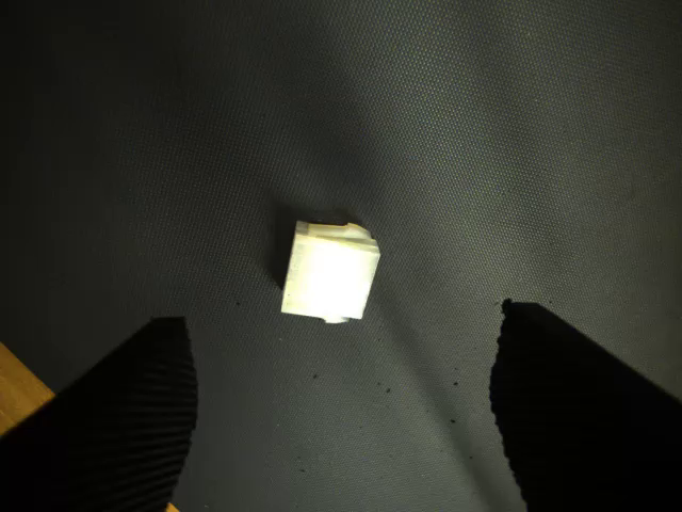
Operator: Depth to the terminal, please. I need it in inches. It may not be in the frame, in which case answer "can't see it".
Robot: 7.1
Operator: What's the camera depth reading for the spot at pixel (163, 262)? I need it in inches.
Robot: 7.4
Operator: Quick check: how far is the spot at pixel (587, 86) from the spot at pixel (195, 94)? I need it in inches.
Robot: 4.2
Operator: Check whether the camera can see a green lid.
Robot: no
